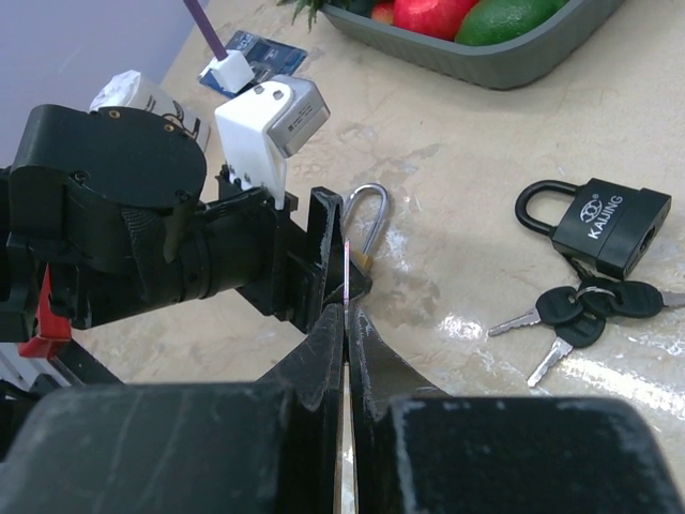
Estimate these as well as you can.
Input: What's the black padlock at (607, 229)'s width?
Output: 53mm
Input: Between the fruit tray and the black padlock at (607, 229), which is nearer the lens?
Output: the black padlock
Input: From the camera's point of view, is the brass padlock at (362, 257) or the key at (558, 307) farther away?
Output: the brass padlock
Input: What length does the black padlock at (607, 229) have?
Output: 85mm
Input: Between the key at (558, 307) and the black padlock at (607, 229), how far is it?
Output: 57mm
